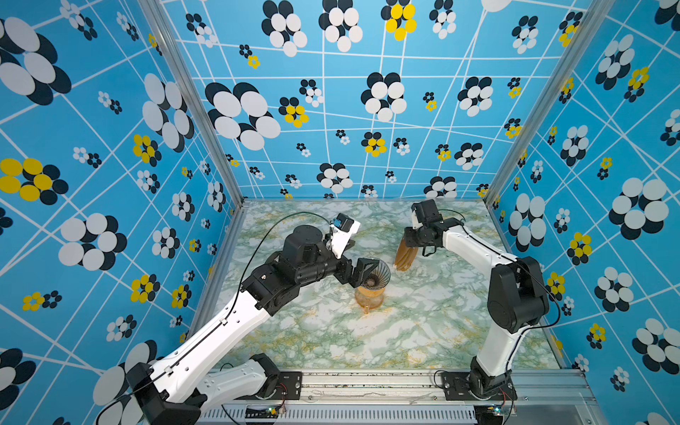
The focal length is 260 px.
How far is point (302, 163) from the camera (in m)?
1.092
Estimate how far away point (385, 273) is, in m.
0.818
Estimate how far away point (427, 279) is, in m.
0.969
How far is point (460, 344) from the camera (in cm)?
82.7
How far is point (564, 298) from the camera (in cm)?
83.8
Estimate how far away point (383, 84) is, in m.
0.876
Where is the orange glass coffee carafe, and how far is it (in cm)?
(370, 302), 90.4 cm
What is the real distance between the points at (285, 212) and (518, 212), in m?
0.985
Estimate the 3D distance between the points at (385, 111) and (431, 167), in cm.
34.6
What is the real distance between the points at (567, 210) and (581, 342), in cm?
39.3
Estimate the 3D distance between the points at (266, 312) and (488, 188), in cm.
114.5
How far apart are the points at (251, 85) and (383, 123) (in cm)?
47.6
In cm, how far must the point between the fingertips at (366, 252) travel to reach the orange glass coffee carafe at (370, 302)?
32.5
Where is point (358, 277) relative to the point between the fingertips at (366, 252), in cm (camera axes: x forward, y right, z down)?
-9.1, -2.3, 4.4
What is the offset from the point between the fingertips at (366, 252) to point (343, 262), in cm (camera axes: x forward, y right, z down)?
-9.1, -5.5, 1.2
